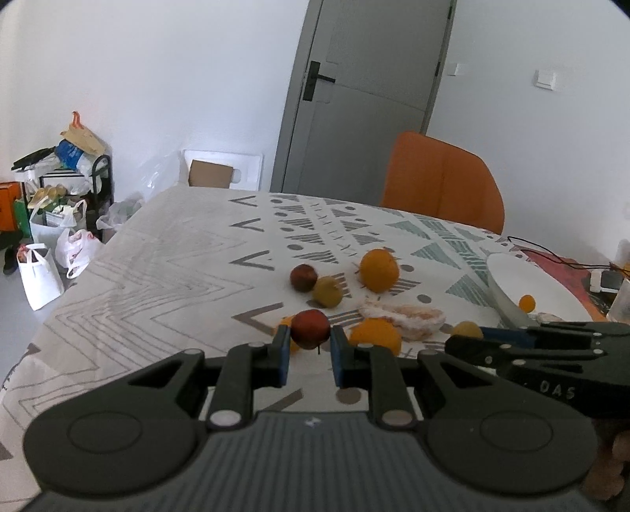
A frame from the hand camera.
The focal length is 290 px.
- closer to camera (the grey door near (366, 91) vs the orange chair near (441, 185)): The orange chair.
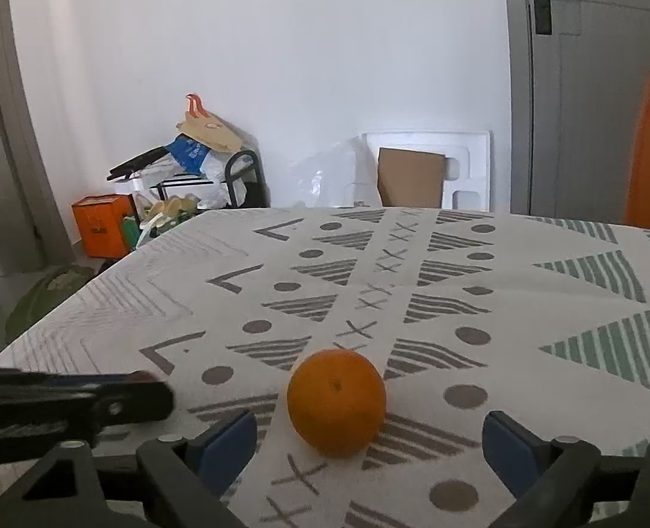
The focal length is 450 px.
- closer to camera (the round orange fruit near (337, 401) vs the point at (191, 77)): The round orange fruit near (337, 401).
